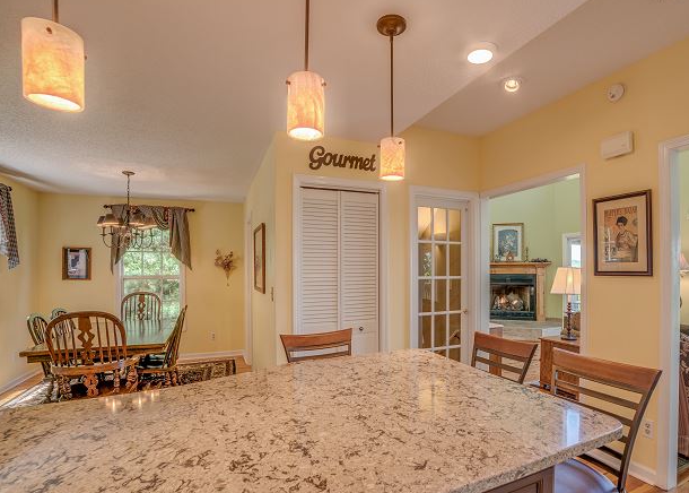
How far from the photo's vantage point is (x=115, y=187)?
4.69 metres

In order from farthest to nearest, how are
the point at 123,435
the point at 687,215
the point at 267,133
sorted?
the point at 687,215
the point at 267,133
the point at 123,435

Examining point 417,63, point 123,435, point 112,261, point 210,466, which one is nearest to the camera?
point 210,466

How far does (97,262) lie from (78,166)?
2072 mm

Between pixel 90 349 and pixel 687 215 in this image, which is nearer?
pixel 90 349

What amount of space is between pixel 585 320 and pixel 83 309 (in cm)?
612

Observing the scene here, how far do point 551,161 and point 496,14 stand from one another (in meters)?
1.70

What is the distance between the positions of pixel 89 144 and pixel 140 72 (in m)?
1.52

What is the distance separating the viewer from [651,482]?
7.02 feet

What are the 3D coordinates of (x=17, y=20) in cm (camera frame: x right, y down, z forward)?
(-140, -96, 149)

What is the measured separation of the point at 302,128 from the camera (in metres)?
1.14

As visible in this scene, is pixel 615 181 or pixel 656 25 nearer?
pixel 656 25

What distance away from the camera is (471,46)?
1705 mm

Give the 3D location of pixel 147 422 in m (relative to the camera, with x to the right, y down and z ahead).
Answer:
(-0.55, 0.49, 0.98)

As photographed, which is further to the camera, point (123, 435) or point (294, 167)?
point (294, 167)

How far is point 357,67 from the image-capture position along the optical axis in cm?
189

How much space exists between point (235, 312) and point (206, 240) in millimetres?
1271

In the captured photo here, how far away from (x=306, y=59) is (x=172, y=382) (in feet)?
10.7

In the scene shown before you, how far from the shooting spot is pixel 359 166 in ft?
9.82

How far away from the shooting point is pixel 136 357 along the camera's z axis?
2.87m

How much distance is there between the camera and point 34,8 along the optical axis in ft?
4.67

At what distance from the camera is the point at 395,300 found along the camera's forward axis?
10.2 feet

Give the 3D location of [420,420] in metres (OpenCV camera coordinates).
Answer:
(0.21, 0.49, 1.00)
